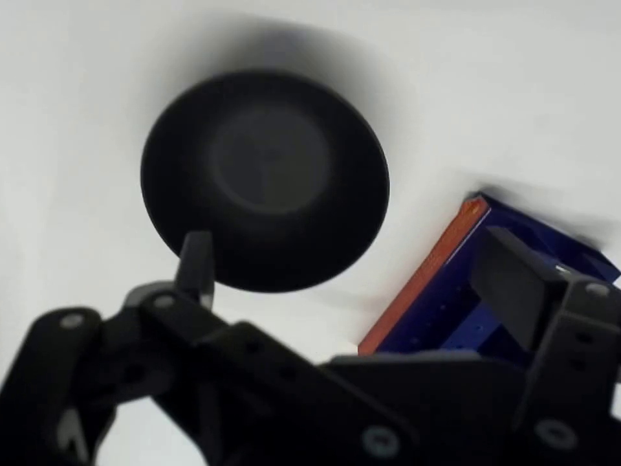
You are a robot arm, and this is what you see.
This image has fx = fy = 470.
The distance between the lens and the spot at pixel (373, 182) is 0.353 m.
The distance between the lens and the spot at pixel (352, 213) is 0.377 m.
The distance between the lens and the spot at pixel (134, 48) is 0.356 m.
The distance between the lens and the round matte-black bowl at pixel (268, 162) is 0.388 m.
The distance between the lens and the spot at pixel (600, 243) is 0.433 m.
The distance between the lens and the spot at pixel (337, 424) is 0.069 m.
